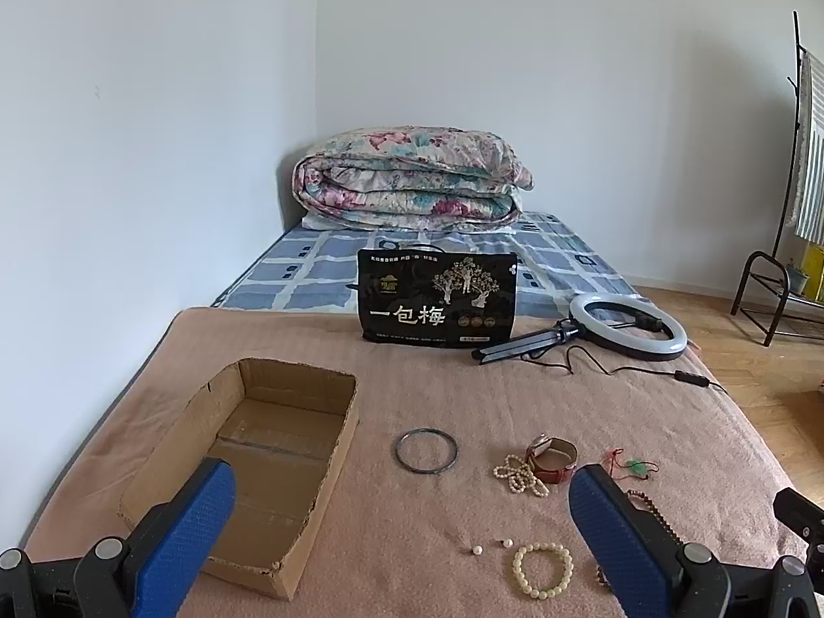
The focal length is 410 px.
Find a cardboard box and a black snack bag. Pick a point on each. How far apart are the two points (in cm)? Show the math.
Cardboard box: pixel (281, 422), depth ~ 46.9 cm
Black snack bag: pixel (427, 297), depth ~ 59.9 cm
Offset across the image ~ 24.7 cm
Depth offset = 59.9 - 46.9 = 13.0 cm
Distance = sqrt(offset across the image**2 + depth offset**2) = sqrt(24.7**2 + 13.0**2) = 27.9 cm
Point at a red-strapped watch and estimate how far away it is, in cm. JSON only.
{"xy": [554, 446], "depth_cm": 44.2}
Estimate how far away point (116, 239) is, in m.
0.478
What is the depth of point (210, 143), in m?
0.711
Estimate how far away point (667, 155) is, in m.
1.424
